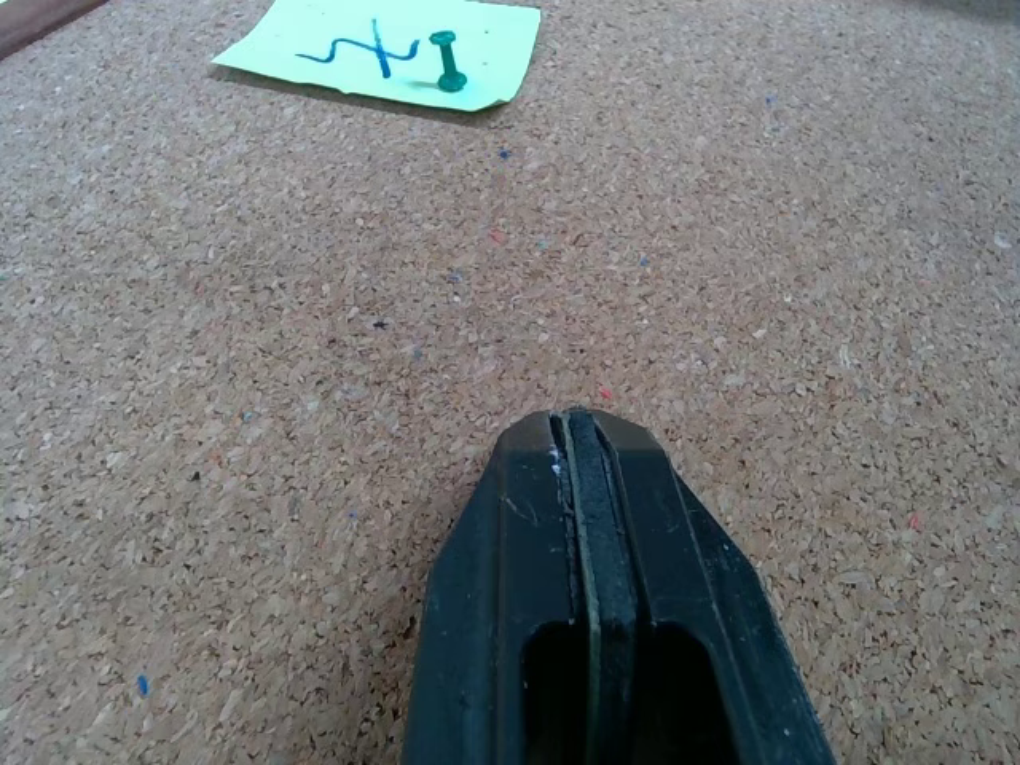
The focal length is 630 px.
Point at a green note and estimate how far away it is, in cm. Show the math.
Position in the image: (353, 47)
Edges: (248, 34), (528, 62)
Span in the image = √((528 - 248)² + (62 - 34)²) = 281 px
Real span ≈ 7.7 cm
Depth = focal length · real span / span in the image = 630 · 7.7 / 281 = 17.3 cm
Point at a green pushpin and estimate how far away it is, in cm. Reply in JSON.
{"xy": [451, 80], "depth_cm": 16.0}
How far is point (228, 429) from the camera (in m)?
0.105
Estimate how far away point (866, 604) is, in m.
0.094
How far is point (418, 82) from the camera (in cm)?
16.1
